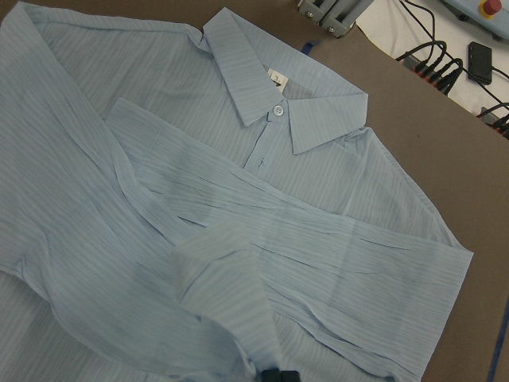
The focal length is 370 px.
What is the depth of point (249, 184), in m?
0.399
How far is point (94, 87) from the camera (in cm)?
36.7
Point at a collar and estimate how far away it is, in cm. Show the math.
Pixel: (241, 47)
Edges: (211, 53), (347, 132)
Span in pixels = √((347 - 211)² + (132 - 53)²) = 157 px
Physical span ≈ 18.1 cm
Depth = focal length · physical span / span in pixels = 370 · 18.1 / 157 = 42.7 cm
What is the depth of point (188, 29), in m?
0.404
